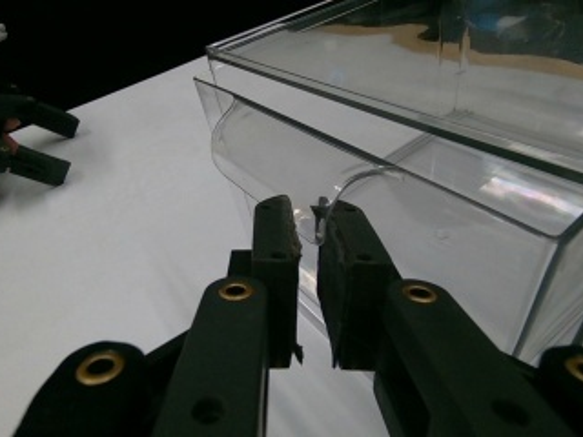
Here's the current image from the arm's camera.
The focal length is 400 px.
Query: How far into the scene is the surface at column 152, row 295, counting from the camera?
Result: It's about 8.7 in away.
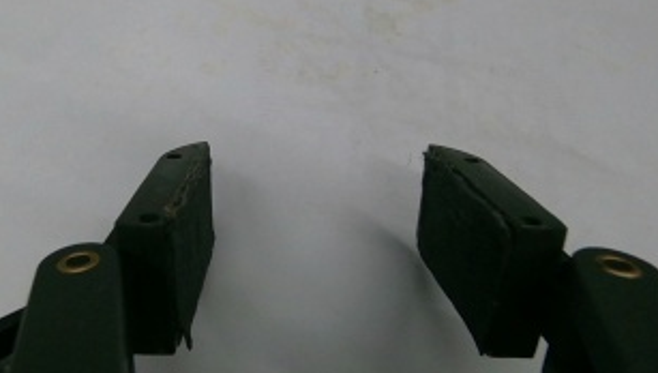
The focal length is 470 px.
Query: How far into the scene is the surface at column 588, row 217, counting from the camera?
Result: It's about 5.7 in away.
